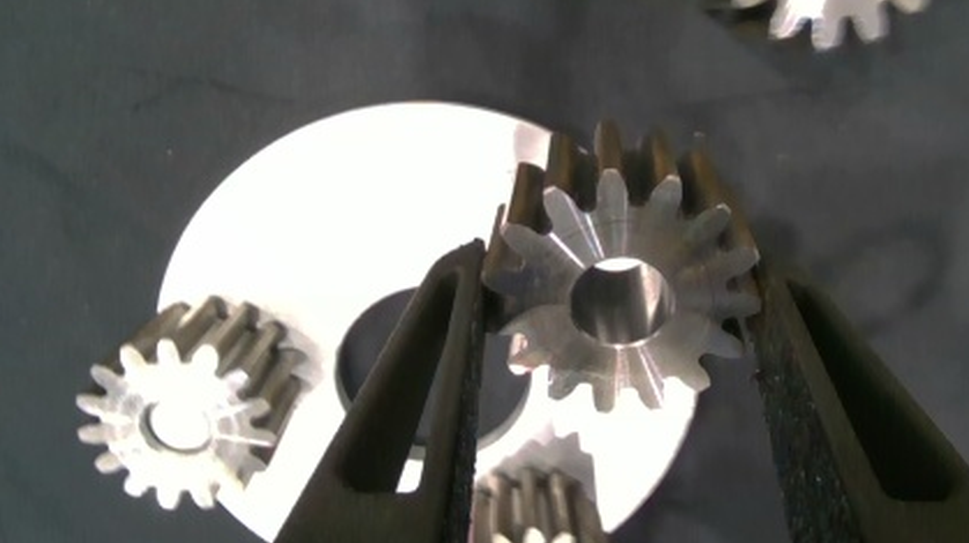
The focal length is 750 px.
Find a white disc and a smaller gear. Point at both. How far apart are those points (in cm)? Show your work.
White disc: at (324, 227), depth ≈ 18.0 cm
Smaller gear: at (200, 384), depth ≈ 16.2 cm
Offset in the image plane ≈ 4.2 cm
Depth offset = 18.0 - 16.2 = 1.8 cm
Total distance = √(offset in the image plane² + depth offset²) = √(4.2² + 1.8²) = 4.6 cm
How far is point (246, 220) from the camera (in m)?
0.18
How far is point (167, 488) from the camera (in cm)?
16.9
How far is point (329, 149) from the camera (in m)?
0.17
